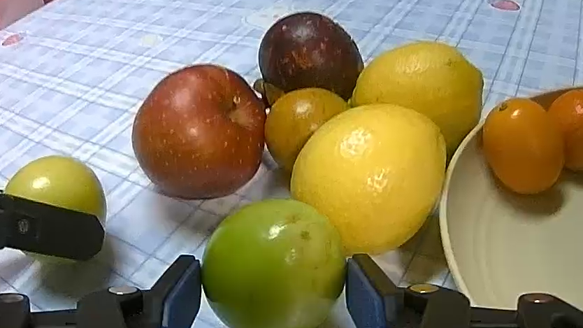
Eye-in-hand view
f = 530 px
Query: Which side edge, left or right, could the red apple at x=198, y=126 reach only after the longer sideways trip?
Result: right
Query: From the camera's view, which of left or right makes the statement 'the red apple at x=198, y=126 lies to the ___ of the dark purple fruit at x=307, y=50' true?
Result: left
